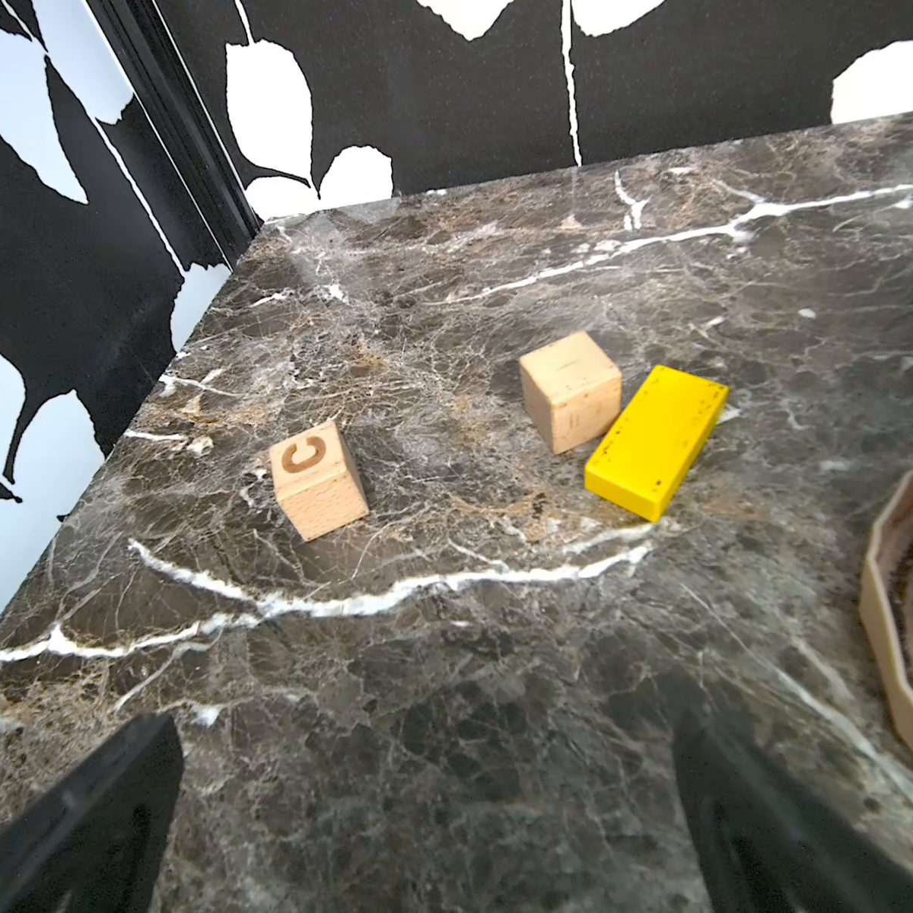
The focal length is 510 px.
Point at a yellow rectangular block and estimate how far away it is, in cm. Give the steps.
Location: (637, 467)
Edge pixels: (616, 503), (692, 375)
Size in pixels = sqrt((692 - 616)^2 + (503 - 375)^2) = 149 px
True size: about 5.8 cm
Depth = focal length * true size / size in pixels = 510 * 5.8 / 149 = 19.9 cm
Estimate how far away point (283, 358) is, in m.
0.306
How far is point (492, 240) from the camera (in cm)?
32.9
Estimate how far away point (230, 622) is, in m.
0.201
